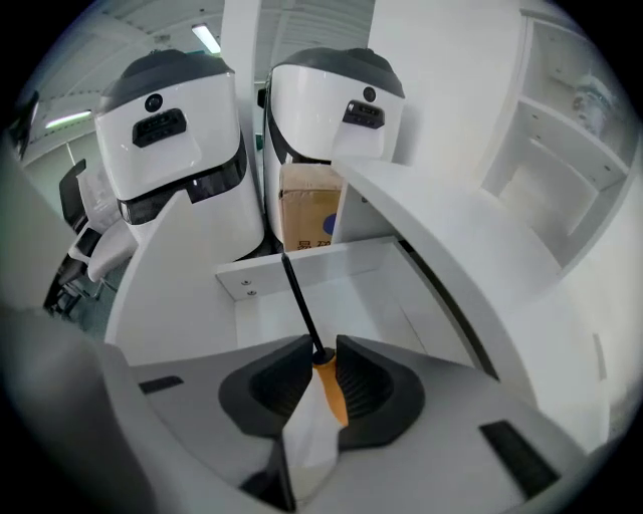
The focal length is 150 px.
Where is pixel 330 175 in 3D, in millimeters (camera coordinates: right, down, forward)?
(14, -202, 332)

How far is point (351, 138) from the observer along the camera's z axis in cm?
44.7

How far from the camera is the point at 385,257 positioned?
28.0cm

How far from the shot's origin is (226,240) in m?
0.608

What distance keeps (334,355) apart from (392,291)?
21.1 cm

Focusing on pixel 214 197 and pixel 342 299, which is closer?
pixel 342 299

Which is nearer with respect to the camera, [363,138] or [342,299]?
[342,299]

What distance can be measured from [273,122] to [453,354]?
0.813 meters

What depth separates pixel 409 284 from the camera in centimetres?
23.2

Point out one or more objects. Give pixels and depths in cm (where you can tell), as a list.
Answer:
- open white drawer (251, 277): 20.9 cm
- screwdriver (302, 302)

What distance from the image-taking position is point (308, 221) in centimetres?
34.3

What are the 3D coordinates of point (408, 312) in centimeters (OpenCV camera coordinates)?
(14.9, 9.3, 24.1)

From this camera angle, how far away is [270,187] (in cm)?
61.4

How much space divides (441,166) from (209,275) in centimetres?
83.5

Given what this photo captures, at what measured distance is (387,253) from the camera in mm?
273

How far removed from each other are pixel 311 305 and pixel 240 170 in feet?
1.856

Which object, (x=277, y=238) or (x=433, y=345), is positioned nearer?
(x=433, y=345)

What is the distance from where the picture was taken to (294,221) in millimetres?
337
